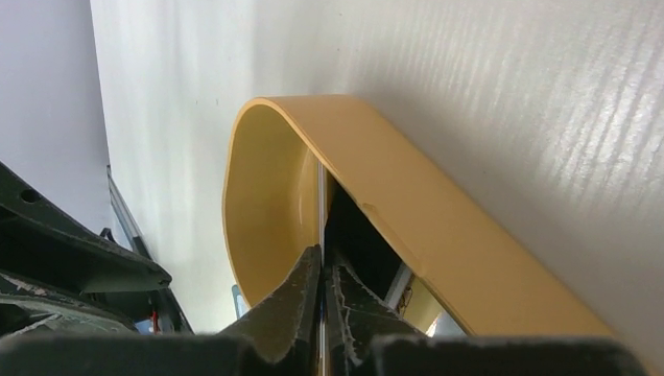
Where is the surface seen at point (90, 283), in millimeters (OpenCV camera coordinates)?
(-127, 50, 233)

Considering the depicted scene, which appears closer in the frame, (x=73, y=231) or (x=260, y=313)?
(x=260, y=313)

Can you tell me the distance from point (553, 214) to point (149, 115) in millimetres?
438

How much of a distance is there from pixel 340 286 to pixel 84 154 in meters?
0.792

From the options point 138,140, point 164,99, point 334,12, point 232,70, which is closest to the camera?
point 334,12

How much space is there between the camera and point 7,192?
0.712 feet

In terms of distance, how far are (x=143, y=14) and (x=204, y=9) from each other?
0.539 ft

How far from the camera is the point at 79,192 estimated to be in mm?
791

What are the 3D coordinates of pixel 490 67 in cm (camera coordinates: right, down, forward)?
(4.6, -3.5, 13.1)

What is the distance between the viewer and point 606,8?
0.104 metres

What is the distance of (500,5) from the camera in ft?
0.412

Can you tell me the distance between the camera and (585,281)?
11.8cm

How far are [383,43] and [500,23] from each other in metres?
0.049

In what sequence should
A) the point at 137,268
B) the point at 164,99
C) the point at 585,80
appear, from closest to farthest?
the point at 585,80 < the point at 137,268 < the point at 164,99

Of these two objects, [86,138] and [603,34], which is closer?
[603,34]

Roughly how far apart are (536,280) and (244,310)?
0.257 meters

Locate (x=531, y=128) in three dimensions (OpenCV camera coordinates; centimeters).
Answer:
(5.4, -1.6, 12.3)

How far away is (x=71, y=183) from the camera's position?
776 millimetres

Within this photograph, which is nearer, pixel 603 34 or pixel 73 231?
pixel 603 34

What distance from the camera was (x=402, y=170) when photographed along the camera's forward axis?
0.142 meters

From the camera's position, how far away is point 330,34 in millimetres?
192

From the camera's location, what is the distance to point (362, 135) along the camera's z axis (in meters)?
0.151

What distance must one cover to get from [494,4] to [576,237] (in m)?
0.067
